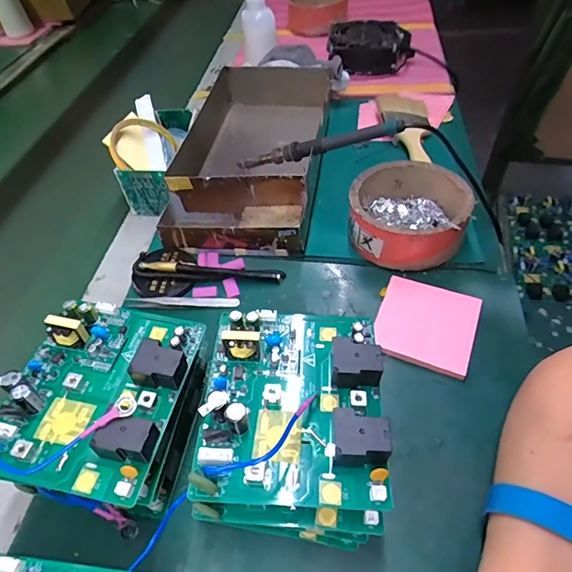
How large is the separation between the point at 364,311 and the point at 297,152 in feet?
0.659

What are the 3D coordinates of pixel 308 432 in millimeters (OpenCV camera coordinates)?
(14, 90, 257)

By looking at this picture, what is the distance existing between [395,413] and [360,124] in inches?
17.00

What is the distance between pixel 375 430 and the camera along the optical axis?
9.37 inches

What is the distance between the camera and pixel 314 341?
30.1cm

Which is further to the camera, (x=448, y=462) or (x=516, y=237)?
(x=516, y=237)

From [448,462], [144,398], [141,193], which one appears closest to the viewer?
[144,398]

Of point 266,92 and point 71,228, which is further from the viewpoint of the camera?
point 266,92

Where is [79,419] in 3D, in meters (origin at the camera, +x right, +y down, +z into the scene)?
(-0.136, 0.088, 0.275)

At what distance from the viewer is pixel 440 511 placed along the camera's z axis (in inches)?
11.56

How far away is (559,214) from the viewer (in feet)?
3.451

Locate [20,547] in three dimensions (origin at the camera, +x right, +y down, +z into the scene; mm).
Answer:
(-188, 185, 297)

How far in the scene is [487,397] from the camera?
341 mm

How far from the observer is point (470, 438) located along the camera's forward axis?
0.320 meters

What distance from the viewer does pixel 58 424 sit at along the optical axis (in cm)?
27.3

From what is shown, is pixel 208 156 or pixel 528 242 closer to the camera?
pixel 208 156

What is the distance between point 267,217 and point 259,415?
0.792 ft

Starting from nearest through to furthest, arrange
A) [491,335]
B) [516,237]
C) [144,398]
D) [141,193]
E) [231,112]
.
[144,398]
[491,335]
[141,193]
[231,112]
[516,237]

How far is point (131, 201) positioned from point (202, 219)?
95 mm

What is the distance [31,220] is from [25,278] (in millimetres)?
111

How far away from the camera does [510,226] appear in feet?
3.393

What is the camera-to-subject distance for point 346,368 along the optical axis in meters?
0.266

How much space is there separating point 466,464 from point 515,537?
2.73 inches
